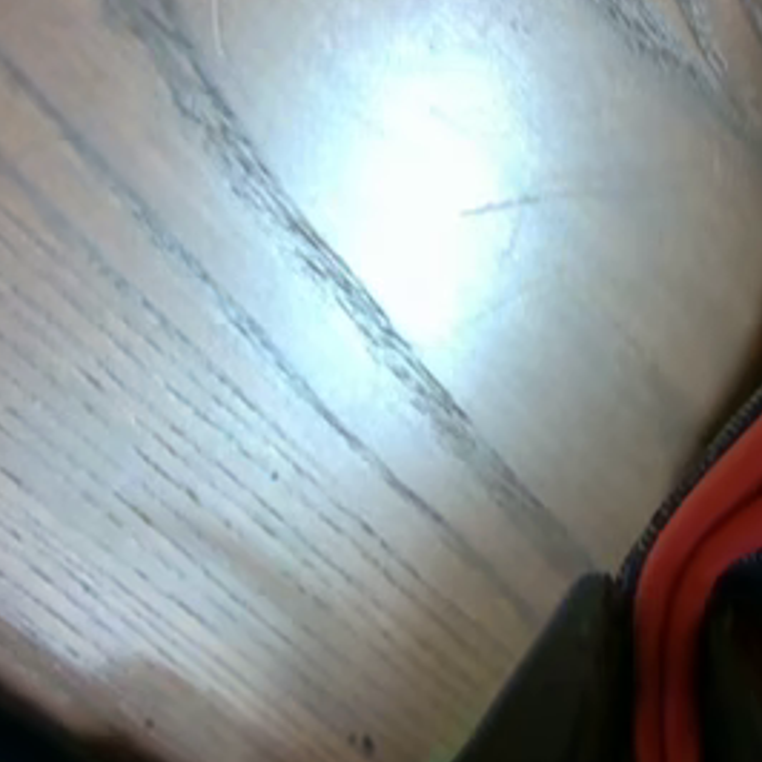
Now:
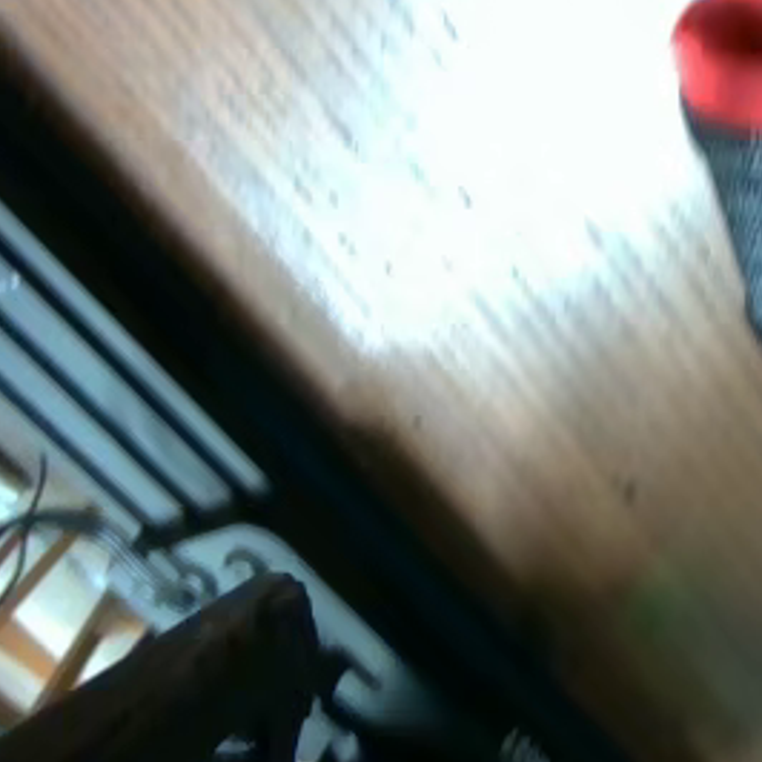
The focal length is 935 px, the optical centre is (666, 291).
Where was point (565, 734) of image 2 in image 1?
out of view
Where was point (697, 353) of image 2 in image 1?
[387, 613]
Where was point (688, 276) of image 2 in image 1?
[359, 551]
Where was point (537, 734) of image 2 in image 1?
out of view
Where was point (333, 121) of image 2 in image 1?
[2, 471]
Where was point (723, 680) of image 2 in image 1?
out of view
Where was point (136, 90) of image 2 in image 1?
out of view
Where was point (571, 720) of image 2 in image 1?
out of view
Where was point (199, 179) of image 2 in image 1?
out of view
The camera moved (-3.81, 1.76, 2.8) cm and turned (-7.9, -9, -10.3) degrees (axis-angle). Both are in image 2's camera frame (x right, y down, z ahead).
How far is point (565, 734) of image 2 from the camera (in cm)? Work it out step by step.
Match in image 1: out of view, so can't triangulate
Depth ≈ 23.3 cm
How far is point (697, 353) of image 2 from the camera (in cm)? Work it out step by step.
Match in image 1: (387, 613)
Lens distortion: small
Without the rotation = (387, 613) rotated by (7.9, 9, 10.3) degrees = (509, 428)
Parallax in x = 509 - 697 = -188 px
Pixels from centre = 509 - 666 = -157 px
Depth = (focal length · move right - pixels from centre · move ahead) / parallax = (935 · (-3.81) - (-157) · 2.8) / (-188) = (-3562.35 - (-439.6)) / (-188) = -3122.75 / (-188) = 16.6 cm
